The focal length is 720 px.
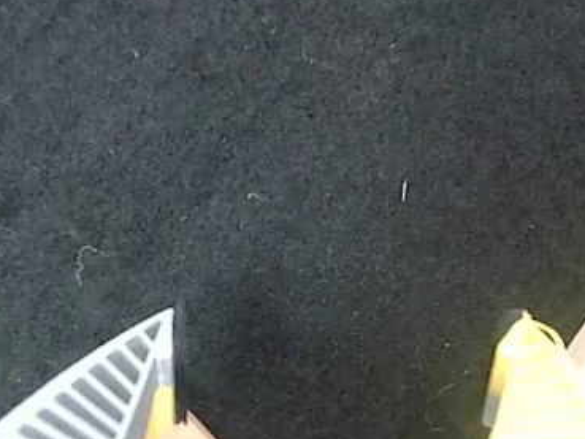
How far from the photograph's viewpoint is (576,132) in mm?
161

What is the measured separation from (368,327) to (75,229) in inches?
2.51

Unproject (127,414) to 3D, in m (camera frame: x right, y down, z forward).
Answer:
(-0.024, 0.028, 0.102)

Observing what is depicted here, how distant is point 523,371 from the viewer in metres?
0.111

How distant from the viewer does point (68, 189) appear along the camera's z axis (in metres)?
0.139

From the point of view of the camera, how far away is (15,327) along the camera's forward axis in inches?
5.43

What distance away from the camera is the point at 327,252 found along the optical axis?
151 millimetres

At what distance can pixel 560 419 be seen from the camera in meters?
0.099

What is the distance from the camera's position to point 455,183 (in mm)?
156

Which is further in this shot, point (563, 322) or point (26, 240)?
point (563, 322)

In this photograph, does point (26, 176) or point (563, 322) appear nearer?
point (26, 176)

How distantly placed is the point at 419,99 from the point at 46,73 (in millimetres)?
76

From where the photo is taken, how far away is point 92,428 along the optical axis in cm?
9.8

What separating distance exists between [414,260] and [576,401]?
0.055 meters

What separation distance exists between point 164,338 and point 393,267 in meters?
0.055

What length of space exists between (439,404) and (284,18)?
8.7cm

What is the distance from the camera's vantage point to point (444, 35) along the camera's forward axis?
15.4 cm

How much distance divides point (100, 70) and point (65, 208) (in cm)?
2.8

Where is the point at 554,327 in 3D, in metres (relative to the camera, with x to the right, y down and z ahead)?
(0.056, 0.023, 0.162)

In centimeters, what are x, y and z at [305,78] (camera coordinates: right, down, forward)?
(0.3, -2.9, 14.8)
